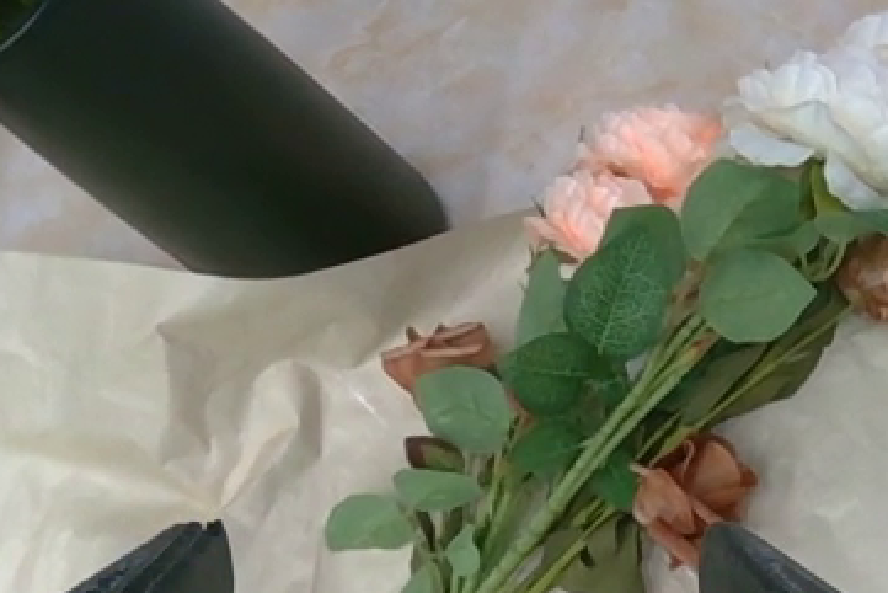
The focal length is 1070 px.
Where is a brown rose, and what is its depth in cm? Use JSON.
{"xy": [697, 485], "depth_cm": 37.0}
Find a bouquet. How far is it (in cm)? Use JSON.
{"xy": [756, 222], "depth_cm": 35.2}
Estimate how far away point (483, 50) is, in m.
0.513
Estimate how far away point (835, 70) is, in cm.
33.7
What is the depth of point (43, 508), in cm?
49.6
